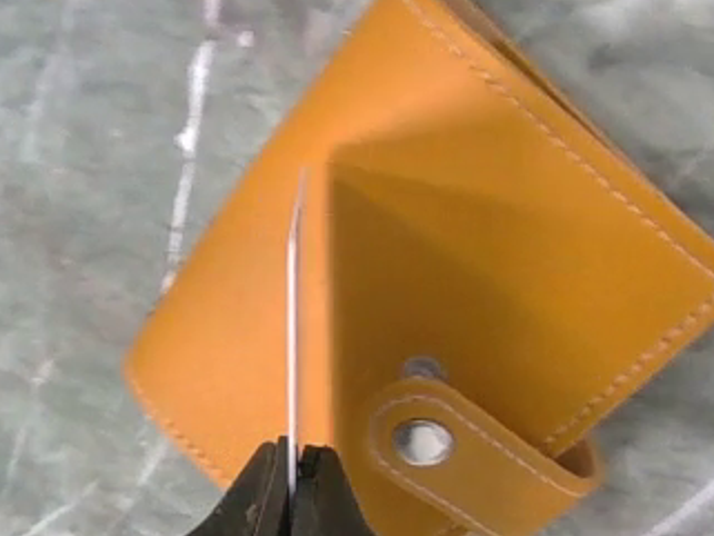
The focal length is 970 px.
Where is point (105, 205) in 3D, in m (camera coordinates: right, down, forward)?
(-0.056, -0.013, 0.214)

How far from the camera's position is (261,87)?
0.188 meters

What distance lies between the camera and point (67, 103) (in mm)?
210

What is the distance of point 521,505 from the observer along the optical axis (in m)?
0.161

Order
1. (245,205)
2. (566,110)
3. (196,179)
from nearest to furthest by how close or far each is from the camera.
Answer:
(566,110) → (245,205) → (196,179)

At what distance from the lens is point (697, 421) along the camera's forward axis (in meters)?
0.168

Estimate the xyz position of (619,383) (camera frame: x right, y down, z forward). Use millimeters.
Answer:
(42, 19, 155)

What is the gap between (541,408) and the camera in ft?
0.525

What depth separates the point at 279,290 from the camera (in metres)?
0.172

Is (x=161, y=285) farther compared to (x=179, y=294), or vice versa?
(x=161, y=285)

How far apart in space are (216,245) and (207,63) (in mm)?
38

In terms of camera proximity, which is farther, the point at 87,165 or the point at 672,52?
the point at 87,165

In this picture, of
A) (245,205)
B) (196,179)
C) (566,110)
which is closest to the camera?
(566,110)

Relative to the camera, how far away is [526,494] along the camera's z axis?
0.160 meters

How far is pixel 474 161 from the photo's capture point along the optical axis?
15.3cm

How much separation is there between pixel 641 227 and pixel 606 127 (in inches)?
0.87

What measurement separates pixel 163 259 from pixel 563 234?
95 millimetres

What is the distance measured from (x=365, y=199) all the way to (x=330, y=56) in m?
0.025

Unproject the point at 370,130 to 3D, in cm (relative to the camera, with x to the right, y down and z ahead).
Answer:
(0.2, -2.2, 15.8)

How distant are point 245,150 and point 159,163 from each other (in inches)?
0.87

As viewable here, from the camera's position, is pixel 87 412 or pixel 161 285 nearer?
pixel 161 285

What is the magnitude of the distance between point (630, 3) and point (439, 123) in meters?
0.035

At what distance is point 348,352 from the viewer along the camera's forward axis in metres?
0.167
